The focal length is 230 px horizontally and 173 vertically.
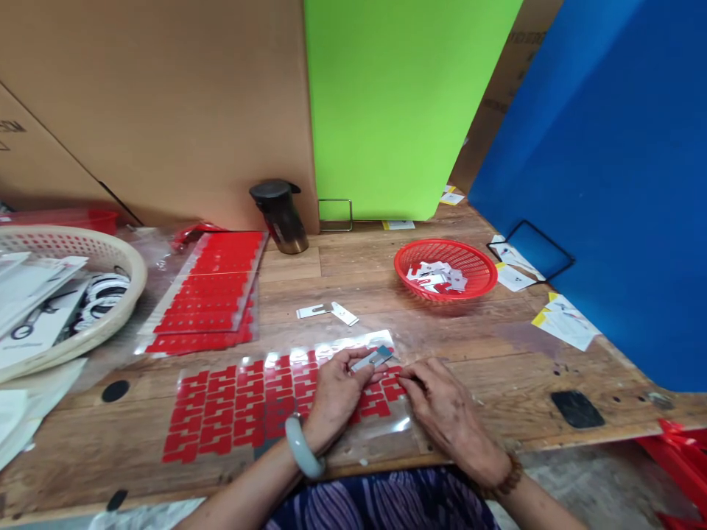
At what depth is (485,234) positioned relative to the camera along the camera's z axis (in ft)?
1.883

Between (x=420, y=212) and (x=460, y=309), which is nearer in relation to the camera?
(x=460, y=309)

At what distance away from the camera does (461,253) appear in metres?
0.455

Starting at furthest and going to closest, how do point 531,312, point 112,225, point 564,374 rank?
1. point 112,225
2. point 531,312
3. point 564,374

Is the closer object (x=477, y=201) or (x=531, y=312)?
(x=531, y=312)

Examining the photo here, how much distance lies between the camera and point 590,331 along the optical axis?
392mm

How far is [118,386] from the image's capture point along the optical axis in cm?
32.8

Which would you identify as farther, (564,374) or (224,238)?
(224,238)

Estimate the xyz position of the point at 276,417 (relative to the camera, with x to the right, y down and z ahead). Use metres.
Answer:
(-0.100, 0.263, 0.295)

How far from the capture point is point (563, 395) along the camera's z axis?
31.7 cm

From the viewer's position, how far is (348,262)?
49.9 cm

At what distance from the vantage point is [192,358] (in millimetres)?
354

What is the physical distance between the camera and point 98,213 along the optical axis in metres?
0.463

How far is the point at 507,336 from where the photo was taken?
380 mm

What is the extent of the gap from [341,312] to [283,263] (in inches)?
7.78

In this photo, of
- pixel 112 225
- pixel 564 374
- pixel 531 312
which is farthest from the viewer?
pixel 112 225

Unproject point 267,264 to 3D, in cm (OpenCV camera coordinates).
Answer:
(-18.6, -0.1, 49.8)

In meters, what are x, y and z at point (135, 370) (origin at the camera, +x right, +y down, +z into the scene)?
(-0.334, 0.215, 0.343)

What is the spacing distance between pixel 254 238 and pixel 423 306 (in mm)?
426

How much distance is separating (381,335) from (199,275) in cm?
38.7

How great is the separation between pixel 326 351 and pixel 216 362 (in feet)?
0.555

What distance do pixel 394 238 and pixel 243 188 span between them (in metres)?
0.354

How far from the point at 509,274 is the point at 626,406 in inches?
11.05
